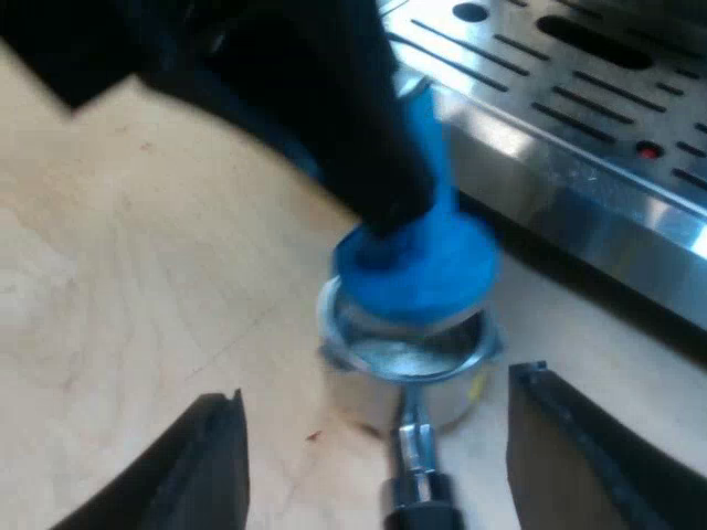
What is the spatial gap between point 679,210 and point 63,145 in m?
0.29

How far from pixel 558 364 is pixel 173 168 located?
207mm

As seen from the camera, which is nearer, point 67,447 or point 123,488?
point 123,488

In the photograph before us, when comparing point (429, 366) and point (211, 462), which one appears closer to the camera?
point (211, 462)

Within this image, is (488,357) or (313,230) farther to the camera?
(313,230)

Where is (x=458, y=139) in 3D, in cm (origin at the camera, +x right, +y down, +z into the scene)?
(3.9, -5.6, 27.8)

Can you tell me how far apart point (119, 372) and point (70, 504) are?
0.05m

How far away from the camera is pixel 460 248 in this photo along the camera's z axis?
0.630 feet

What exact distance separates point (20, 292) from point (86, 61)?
0.724 feet

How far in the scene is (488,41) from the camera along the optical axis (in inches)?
12.11

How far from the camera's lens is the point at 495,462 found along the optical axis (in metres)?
0.24

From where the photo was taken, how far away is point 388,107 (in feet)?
0.49

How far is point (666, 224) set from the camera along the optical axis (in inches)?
9.39

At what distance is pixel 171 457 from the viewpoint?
0.09m

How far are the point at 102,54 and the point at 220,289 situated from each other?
0.20 meters

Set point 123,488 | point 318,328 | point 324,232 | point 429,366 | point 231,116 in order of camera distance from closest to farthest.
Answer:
point 123,488
point 231,116
point 429,366
point 318,328
point 324,232

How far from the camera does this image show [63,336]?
0.899ft

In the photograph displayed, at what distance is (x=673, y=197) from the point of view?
243 millimetres

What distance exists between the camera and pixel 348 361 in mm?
217

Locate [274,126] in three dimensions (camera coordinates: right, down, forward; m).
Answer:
(-0.020, -0.034, 0.154)

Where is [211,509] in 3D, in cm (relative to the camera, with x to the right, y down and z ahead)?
(-2.3, 3.5, 10.1)

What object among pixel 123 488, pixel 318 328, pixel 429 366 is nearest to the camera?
pixel 123 488
